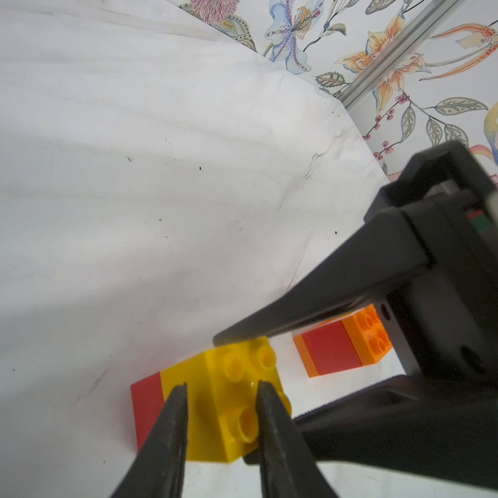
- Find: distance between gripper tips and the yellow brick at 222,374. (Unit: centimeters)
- 1.1cm
